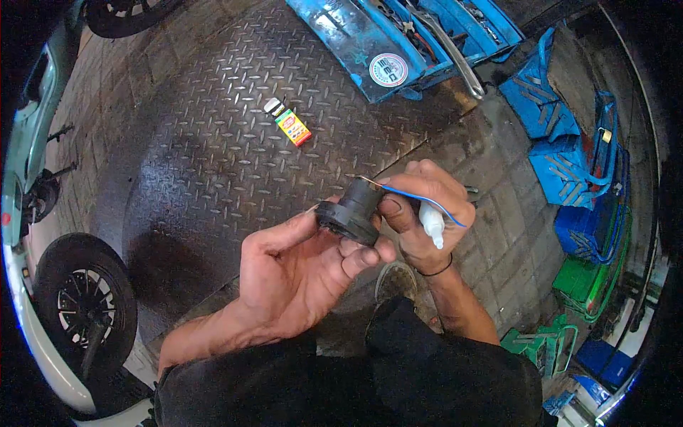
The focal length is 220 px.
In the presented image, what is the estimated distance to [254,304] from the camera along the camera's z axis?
6.02 inches

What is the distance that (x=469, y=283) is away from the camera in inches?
20.87

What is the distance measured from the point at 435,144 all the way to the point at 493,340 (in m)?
0.44

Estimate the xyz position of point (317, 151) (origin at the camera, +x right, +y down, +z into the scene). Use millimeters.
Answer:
(-50, -130, 462)

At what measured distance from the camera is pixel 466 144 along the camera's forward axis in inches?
18.85

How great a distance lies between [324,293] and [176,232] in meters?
0.50

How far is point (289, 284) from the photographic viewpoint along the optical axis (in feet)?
0.56

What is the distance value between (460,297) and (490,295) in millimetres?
478

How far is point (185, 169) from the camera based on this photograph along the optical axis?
1.470 ft

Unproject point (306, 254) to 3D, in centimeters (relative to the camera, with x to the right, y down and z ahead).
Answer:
(-3.0, 3.9, 19.5)

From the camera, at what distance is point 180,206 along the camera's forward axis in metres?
0.46

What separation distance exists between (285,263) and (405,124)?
0.42 m

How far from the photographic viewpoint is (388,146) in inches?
18.41

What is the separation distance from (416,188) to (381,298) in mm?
387

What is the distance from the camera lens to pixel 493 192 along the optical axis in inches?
19.54

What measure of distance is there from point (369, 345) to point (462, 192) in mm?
461

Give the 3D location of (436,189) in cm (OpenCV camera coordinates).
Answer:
(7.3, -1.6, 15.6)

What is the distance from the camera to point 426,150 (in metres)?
0.48
